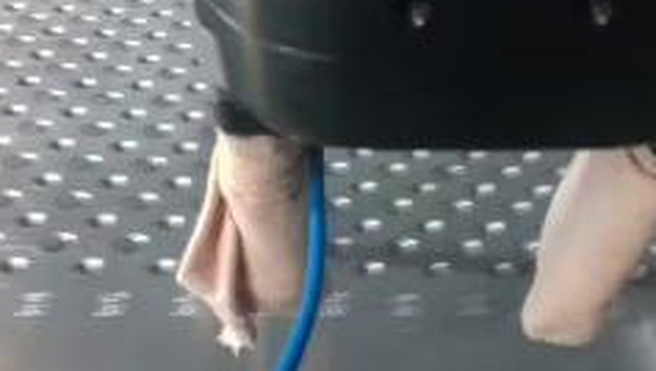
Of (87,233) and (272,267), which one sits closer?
(272,267)

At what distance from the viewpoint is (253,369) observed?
214 millimetres

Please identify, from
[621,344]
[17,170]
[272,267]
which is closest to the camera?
[272,267]

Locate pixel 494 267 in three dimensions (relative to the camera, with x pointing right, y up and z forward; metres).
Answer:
(0.050, -0.025, 0.250)

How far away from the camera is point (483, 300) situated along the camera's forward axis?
0.779ft

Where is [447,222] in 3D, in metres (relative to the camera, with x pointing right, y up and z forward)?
(0.038, -0.012, 0.266)

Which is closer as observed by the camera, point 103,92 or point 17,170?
point 17,170

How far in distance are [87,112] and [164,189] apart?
0.05 metres

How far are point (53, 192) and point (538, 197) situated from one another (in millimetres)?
156

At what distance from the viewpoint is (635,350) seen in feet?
0.74

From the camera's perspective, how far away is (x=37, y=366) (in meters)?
0.21

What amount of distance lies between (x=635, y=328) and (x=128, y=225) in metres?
0.15

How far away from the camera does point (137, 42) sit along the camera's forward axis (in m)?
0.35

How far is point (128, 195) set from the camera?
270 mm

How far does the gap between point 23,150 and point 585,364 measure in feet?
0.63

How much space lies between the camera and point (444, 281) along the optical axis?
0.24m

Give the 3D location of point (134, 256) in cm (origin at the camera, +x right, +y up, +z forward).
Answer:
(-5.6, -2.0, 24.6)

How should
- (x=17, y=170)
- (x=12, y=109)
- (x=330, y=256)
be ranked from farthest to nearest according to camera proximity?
(x=12, y=109) > (x=17, y=170) > (x=330, y=256)

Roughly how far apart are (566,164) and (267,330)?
132 mm

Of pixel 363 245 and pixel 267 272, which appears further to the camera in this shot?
pixel 363 245

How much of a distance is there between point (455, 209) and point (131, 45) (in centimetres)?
15.6

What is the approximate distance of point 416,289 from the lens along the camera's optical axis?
0.24 m

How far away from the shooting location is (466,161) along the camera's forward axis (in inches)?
11.62
